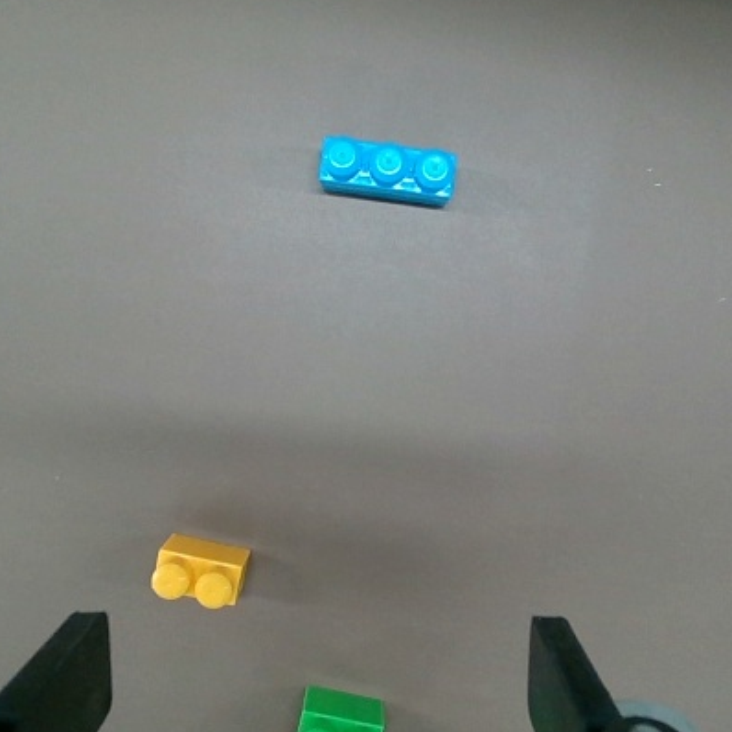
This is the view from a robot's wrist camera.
**The yellow block at [197, 567] should sit in the middle of the final image. Trimming is not allowed, only adding canvas: which side, left or right?**
left

**With the camera held level facing north, which way from centre lies the yellow block at [197, 567], west or east?**
west

**Using top-left origin pixel coordinates, which of the green brick at [344, 723] or the yellow block at [197, 567] has the maximum vertical coordinate?**
the green brick

